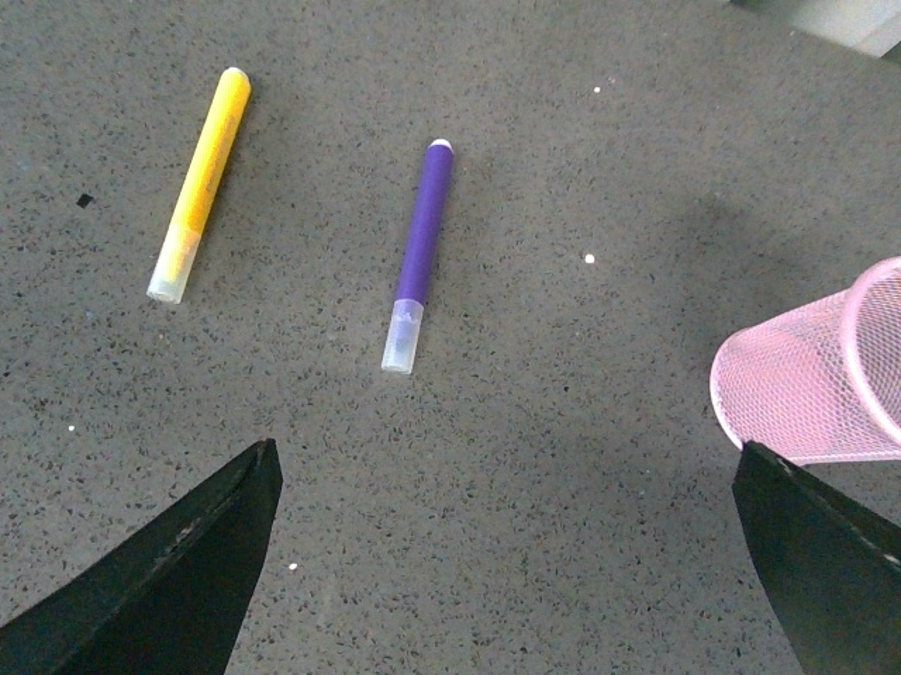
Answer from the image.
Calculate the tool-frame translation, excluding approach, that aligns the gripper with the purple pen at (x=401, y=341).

3.2 centimetres left / 6.7 centimetres down

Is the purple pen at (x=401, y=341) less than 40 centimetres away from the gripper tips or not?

yes

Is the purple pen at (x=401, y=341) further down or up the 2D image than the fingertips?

up

